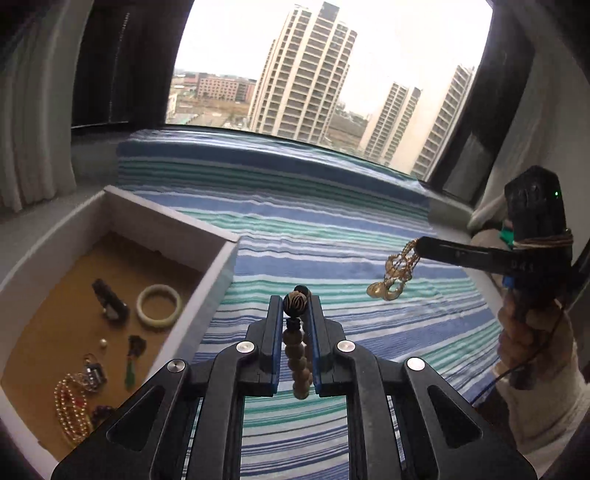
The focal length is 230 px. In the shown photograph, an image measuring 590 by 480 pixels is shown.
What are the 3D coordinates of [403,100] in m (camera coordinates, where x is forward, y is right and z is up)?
(0.756, 0.479, 0.629)

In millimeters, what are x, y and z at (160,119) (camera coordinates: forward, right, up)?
(570, -434, 412)

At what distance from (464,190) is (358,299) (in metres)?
1.377

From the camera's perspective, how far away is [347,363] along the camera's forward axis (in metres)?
0.071

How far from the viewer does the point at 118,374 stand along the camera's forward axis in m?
0.210

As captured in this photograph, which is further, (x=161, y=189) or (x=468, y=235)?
(x=468, y=235)

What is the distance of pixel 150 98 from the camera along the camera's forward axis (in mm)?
506

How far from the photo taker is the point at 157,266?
0.377 meters

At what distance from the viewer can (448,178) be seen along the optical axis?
113.0cm

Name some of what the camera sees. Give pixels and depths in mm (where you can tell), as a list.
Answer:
- pale bangle (159,305)
- wooden bead bracelet (297,355)
- pearl strand (70,406)
- striped cloth (332,236): 656 mm
- green pendant (131,369): 224 mm
- open white box (166,222): 349 mm

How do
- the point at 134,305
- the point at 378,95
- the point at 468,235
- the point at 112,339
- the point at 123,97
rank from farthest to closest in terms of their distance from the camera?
the point at 468,235 > the point at 378,95 > the point at 123,97 > the point at 134,305 > the point at 112,339

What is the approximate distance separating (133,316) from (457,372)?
701 millimetres

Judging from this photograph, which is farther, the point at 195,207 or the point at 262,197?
the point at 262,197

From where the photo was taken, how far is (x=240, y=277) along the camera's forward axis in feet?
1.427

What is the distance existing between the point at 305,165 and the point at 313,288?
412 millimetres

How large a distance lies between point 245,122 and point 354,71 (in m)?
0.463

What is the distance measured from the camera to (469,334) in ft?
1.672

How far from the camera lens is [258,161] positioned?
2.121 feet
